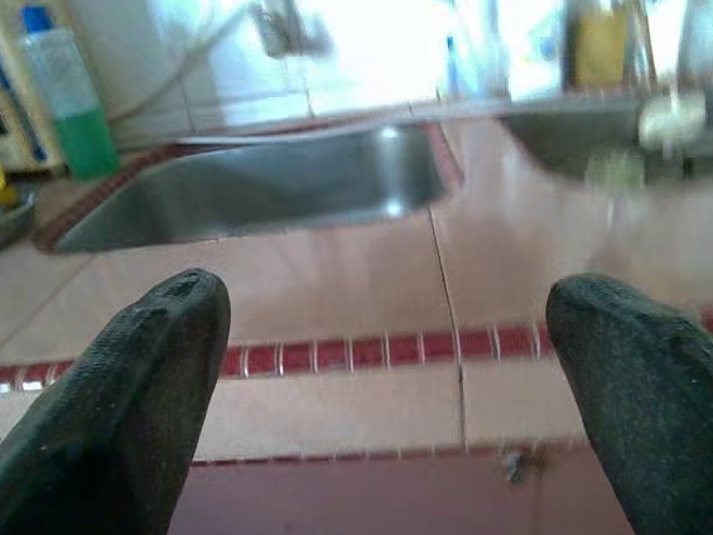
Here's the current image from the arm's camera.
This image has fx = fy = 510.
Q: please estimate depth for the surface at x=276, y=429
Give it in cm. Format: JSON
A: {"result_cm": 28.7}
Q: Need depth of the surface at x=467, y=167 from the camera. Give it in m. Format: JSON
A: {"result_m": 0.469}
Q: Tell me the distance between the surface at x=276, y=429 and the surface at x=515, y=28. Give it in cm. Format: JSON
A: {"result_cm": 56.2}
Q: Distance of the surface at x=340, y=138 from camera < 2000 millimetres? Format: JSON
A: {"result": true}
